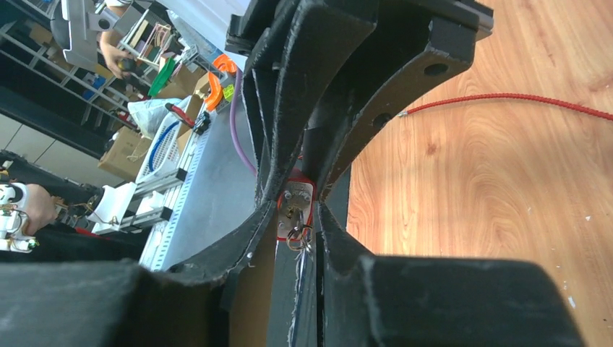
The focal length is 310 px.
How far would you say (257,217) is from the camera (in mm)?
118

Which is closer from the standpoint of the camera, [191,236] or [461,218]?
[461,218]

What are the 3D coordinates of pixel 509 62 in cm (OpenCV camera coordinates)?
(24.7, -13.1, 36.8)

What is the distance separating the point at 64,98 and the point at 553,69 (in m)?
5.00

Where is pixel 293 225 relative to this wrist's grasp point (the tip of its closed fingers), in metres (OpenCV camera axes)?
(0.001, 0.009, 0.007)

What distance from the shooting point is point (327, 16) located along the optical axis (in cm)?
8.4

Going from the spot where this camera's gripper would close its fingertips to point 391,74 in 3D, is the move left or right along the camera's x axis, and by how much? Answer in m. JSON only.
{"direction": "right", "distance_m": 0.037}

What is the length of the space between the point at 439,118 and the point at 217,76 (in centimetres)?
59.1

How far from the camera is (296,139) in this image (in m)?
0.13

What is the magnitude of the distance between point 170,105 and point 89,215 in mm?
398

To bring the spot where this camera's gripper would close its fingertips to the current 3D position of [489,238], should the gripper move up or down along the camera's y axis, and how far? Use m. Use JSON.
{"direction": "down", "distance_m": 0.046}

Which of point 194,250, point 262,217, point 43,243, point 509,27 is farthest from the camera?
point 43,243

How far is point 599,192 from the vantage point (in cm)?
25.6

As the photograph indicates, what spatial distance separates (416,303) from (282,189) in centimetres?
12.2

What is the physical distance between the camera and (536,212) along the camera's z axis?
0.28m

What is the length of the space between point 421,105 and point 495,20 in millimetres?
147

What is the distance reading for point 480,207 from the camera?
311 mm

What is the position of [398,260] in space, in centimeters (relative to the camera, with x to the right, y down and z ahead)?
(1.1, 1.0, 3.4)

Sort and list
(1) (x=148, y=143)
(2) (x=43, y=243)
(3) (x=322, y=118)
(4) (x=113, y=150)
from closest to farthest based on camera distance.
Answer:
(3) (x=322, y=118), (2) (x=43, y=243), (1) (x=148, y=143), (4) (x=113, y=150)

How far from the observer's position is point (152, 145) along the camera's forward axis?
48.38 inches

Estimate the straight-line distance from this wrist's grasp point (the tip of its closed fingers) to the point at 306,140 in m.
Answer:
0.04

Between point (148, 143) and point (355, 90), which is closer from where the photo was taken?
point (355, 90)

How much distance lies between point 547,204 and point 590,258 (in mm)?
52

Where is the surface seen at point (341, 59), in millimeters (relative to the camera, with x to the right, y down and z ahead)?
(12, -36, 99)

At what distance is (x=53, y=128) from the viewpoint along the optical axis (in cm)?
352.3

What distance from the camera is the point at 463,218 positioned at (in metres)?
0.32

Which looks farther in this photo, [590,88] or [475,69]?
[475,69]
